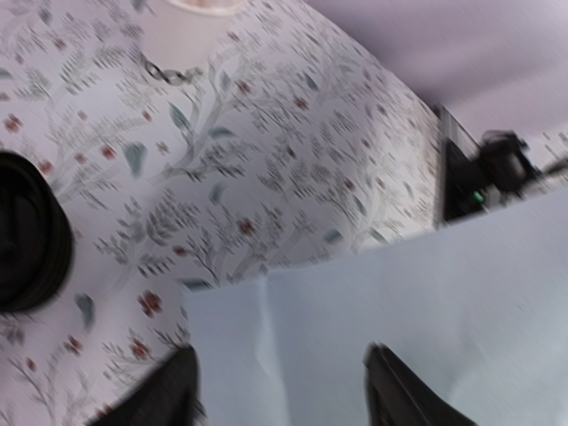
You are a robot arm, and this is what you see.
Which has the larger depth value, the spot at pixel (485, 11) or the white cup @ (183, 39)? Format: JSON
{"estimate": "spot at pixel (485, 11)"}
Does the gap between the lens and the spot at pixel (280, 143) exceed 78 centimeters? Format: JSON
{"estimate": false}
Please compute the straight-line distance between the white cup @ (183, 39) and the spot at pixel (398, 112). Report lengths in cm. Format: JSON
{"estimate_cm": 38.1}
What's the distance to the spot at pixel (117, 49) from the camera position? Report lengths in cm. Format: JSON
{"estimate_cm": 25.8}
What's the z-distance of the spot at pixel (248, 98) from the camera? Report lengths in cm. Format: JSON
{"estimate_cm": 31.7}
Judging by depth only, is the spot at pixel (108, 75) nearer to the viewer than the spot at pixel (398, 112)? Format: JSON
{"estimate": true}
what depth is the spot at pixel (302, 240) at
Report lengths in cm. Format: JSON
{"estimate_cm": 28.7}
